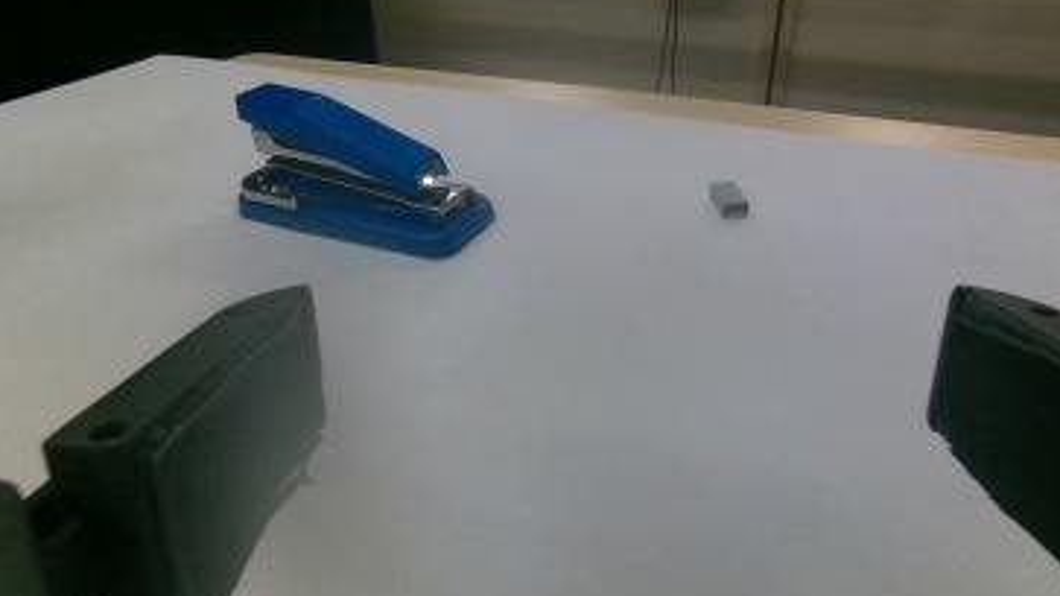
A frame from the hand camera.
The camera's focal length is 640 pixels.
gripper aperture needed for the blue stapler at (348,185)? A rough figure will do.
0.06 meters.
